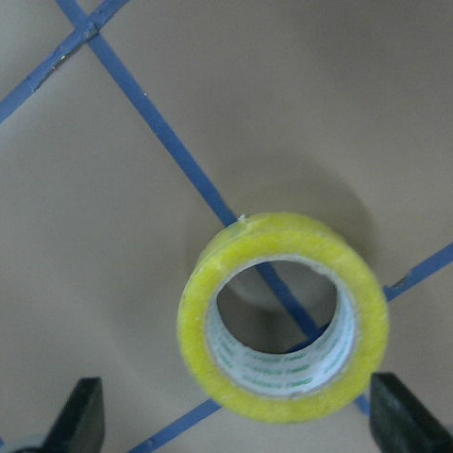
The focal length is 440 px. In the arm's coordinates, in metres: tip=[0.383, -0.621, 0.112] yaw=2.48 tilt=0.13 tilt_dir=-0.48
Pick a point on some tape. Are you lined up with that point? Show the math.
Tape: at (305, 384)
Spot straight below the gripper: (245, 289)
Gap right in the picture ≈ 0.035 m
Gap up in the picture ≈ -0.045 m
Picture right, in the arm's axes = (cos(yaw), sin(yaw)) = (cos(2.48), sin(2.48)) = (-0.789, 0.614)
Picture up, in the arm's axes = (-sin(yaw), cos(yaw)) = (-0.614, -0.789)
Move = gap right × picture right + gap up × picture up = 0.035 × (-0.789, 0.614) + (-0.045) × (-0.614, -0.789) = (0.000, 0.057) m
Goal = tip + move = (0.383, -0.621) + (0.000, 0.057) = (0.383, -0.564) m
Length of the move = √(0.000² + 0.057²) = 0.057 m
Lined up (within 0.02 m)? 0.057 ≥ 0.02, so no
